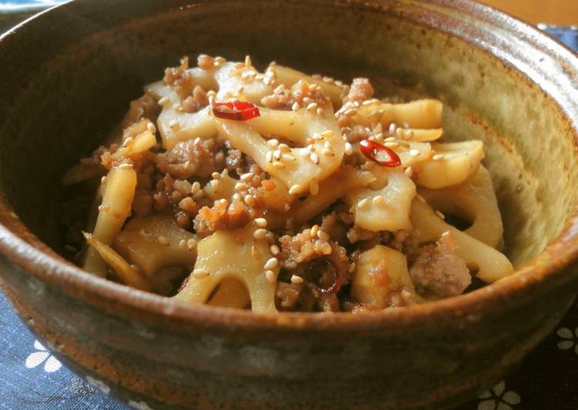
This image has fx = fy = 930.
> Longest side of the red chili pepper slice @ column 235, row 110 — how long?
1.2 centimetres
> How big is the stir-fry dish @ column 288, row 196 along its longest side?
10.8 centimetres
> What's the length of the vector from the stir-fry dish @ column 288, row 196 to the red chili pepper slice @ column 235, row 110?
2.9 centimetres
